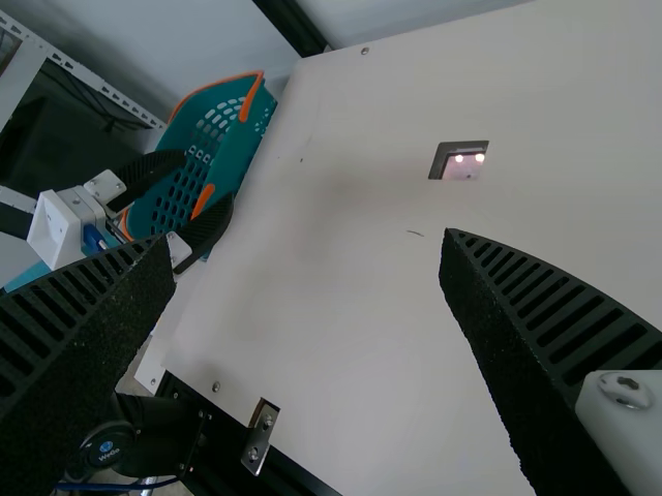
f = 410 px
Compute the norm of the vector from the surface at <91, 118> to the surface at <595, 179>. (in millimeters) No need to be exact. 1351 mm
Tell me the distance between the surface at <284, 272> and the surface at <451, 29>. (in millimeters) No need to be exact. 409 mm
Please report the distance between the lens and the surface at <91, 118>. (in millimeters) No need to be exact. 1237 mm
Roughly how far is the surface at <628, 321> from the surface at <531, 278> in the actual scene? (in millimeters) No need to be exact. 20 mm
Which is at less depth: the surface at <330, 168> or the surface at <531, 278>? the surface at <531, 278>
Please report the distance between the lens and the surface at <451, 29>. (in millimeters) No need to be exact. 559 mm
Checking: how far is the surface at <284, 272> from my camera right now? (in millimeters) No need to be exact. 568 mm
